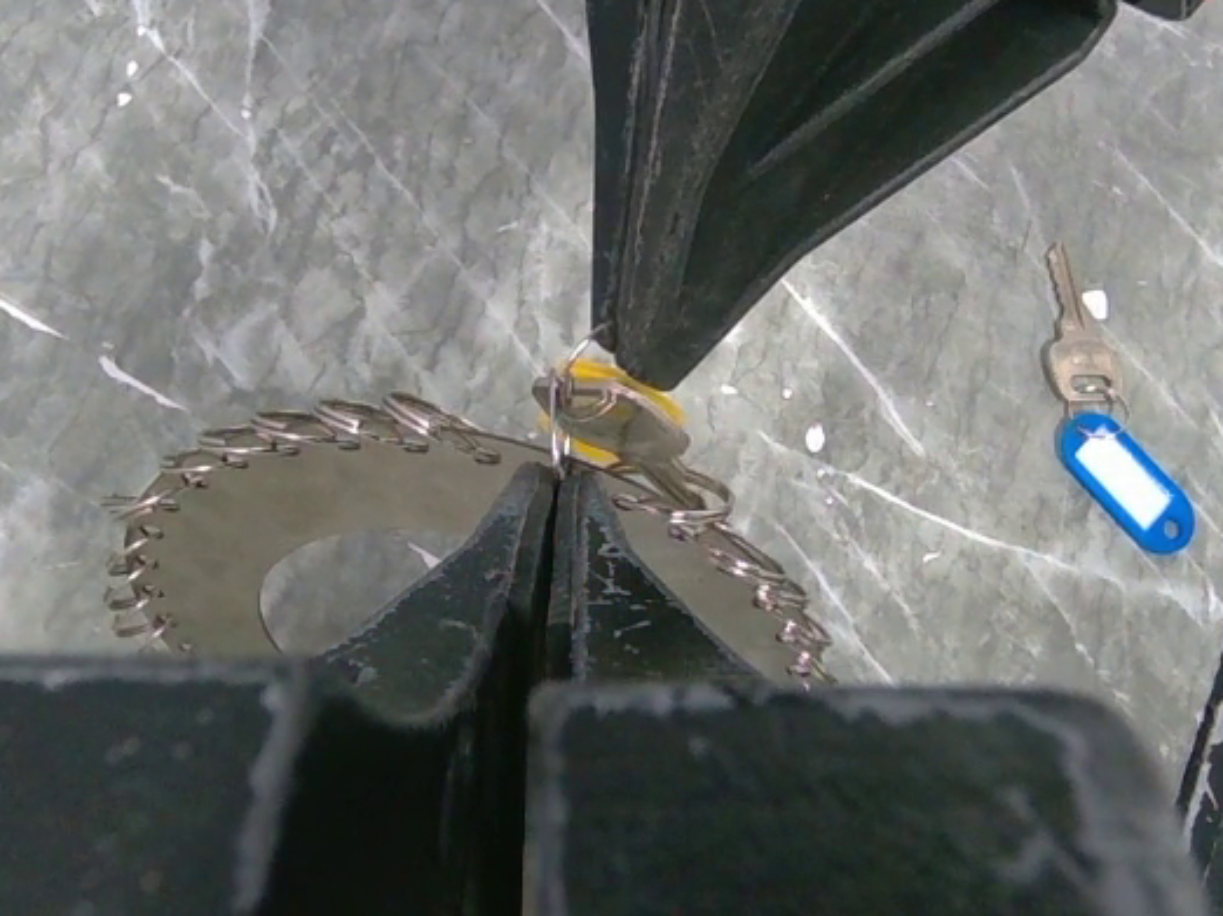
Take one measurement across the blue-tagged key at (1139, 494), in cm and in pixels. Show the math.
Actual span ≈ 4.9 cm
Edge pixels: (1069, 421), (1187, 545)
Span in the image = sqrt((1187 - 1069)^2 + (545 - 421)^2) = 171 px
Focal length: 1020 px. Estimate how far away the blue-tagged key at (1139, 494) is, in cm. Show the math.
Depth = focal length * actual span / span in the image = 1020 * 4.9 / 171 = 29.2 cm
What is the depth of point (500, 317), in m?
0.293
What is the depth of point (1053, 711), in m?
0.033
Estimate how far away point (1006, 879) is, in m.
0.030
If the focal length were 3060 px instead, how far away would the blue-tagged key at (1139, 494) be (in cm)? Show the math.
Depth = focal length * actual span / span in the image = 3060 * 4.9 / 171 = 87.7 cm
